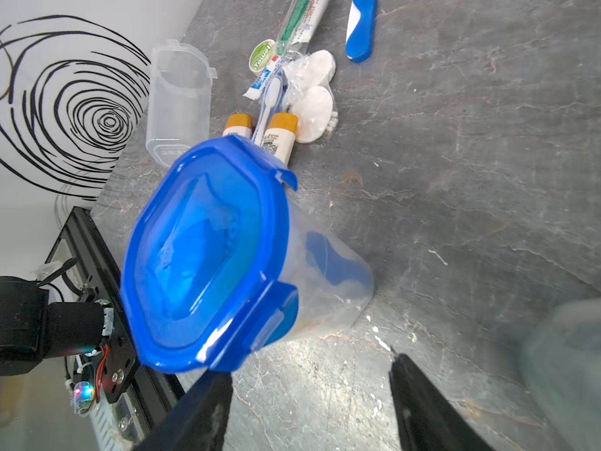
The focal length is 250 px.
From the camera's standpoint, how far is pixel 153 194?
0.123m

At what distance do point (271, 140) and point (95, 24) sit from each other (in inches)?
18.45

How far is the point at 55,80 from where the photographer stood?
0.465m

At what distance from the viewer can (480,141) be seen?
0.186 m

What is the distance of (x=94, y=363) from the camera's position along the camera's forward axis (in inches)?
13.81

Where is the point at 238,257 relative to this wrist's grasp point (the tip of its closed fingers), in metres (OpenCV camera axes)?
(-0.025, -0.041, -0.011)

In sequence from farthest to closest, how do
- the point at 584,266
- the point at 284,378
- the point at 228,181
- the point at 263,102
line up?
the point at 263,102, the point at 284,378, the point at 584,266, the point at 228,181

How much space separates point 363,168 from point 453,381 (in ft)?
0.547

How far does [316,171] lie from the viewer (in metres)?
0.259

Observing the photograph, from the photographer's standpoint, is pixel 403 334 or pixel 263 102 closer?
pixel 403 334

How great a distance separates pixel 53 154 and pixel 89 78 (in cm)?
15.2

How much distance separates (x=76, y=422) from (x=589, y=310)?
560 mm

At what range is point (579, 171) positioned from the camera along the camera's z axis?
0.152m

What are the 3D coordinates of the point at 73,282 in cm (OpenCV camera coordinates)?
(-39.3, 9.3, 45.6)

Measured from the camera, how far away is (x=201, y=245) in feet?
0.313

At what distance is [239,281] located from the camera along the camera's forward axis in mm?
81

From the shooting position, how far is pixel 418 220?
196mm

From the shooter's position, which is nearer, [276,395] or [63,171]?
[276,395]

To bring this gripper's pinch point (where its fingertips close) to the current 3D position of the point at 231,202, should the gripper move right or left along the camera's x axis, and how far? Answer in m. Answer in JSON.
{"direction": "left", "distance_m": 0.031}

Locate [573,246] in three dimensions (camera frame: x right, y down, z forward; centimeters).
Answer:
(16.7, 1.2, 14.6)

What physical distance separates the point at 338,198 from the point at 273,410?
0.604 ft

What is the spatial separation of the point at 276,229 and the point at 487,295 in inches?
6.35

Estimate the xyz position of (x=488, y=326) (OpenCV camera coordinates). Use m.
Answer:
(0.122, 0.061, 0.158)

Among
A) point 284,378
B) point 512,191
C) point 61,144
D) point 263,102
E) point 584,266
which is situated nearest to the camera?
point 584,266

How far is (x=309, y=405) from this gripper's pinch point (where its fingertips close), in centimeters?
14.1

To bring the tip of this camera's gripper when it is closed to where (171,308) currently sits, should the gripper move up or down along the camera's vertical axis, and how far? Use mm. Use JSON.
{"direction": "up", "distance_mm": 22}

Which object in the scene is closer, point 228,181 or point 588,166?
point 228,181
